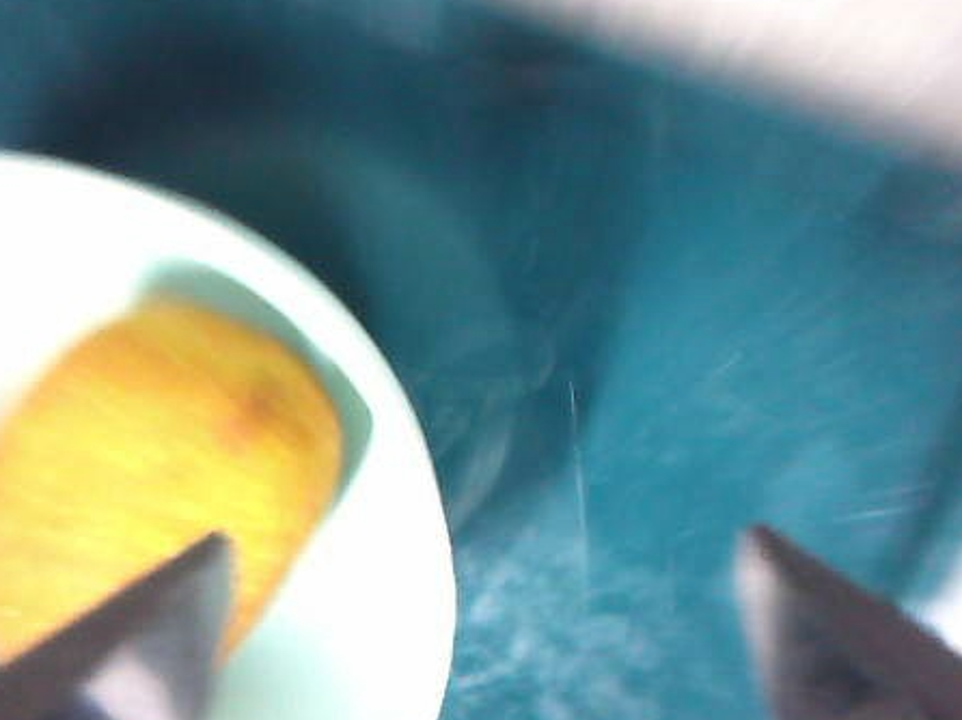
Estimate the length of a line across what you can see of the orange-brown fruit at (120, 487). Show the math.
Physical span ≈ 5.0 cm
Edge pixels: (6, 417), (278, 585)
Span in the image = √((278 − 6)² + (585 − 417)²) = 320 px
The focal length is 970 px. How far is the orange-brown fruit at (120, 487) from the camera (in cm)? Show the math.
Distance = focal length × physical span / span in the image = 970 × 5.0 / 320 = 15.2 cm
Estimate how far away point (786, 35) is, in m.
0.168
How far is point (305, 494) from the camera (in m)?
0.163
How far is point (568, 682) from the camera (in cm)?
20.2
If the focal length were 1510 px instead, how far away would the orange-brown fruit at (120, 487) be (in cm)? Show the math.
Distance = focal length × physical span / span in the image = 1510 × 5.0 / 320 = 23.6 cm
